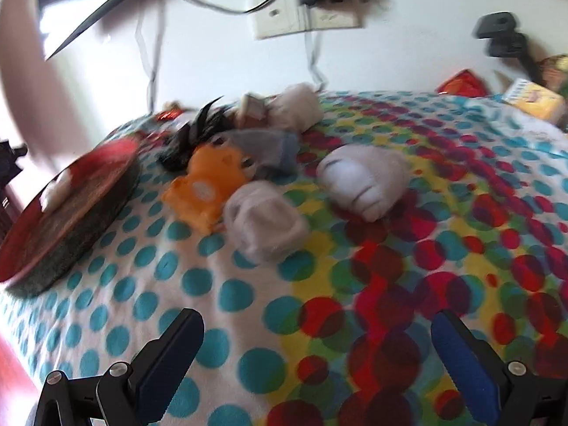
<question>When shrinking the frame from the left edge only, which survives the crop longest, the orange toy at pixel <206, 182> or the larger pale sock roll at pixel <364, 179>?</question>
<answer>the larger pale sock roll</answer>
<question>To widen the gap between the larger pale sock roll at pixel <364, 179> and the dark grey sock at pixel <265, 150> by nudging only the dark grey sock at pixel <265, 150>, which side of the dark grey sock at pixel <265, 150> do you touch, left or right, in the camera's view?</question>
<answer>right</answer>
